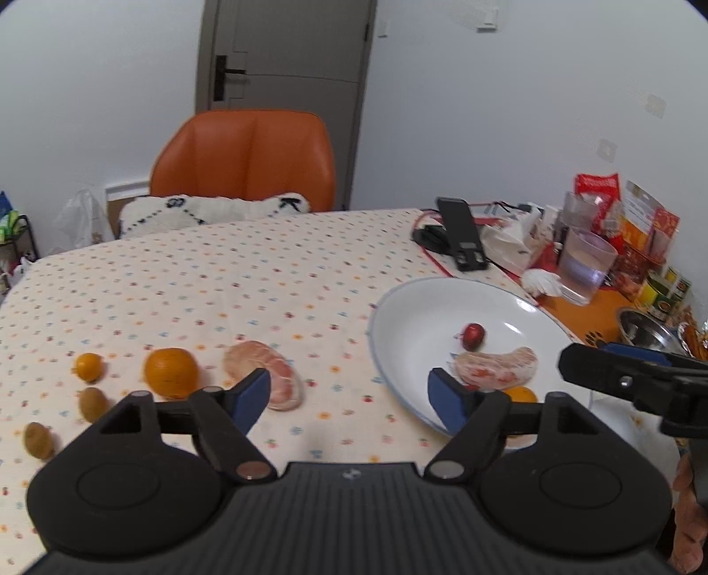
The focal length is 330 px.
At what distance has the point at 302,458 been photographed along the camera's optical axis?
198 millimetres

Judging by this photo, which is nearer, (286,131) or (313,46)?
(286,131)

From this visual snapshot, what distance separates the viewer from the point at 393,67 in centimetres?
130.6

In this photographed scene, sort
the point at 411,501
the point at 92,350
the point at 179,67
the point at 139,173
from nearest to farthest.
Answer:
the point at 411,501 → the point at 92,350 → the point at 179,67 → the point at 139,173

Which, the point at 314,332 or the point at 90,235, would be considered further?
the point at 90,235

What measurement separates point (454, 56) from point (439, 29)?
173mm

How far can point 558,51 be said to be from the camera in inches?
24.03

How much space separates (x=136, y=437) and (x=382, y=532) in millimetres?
60

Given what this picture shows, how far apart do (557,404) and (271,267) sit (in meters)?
0.35

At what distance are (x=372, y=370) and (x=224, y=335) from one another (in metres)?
0.14

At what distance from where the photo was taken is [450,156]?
3.761 feet

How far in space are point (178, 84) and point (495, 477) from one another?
1731mm

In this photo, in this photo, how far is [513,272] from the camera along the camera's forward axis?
1.514ft

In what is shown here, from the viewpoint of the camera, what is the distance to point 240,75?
126.3 centimetres

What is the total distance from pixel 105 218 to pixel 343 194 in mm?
1337

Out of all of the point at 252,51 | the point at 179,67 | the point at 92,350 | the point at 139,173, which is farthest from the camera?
the point at 139,173

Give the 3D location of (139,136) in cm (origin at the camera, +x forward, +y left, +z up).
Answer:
(120.6, 102.3, 76.8)

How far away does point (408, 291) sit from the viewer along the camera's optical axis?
0.31 metres

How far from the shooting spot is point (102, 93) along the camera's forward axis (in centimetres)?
97.9

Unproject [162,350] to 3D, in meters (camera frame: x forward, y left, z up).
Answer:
(0.209, 0.138, -0.040)

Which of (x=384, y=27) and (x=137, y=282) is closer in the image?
(x=137, y=282)

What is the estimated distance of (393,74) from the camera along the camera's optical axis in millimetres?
1323

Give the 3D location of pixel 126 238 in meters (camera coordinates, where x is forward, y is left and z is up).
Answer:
(0.625, 0.520, 0.133)
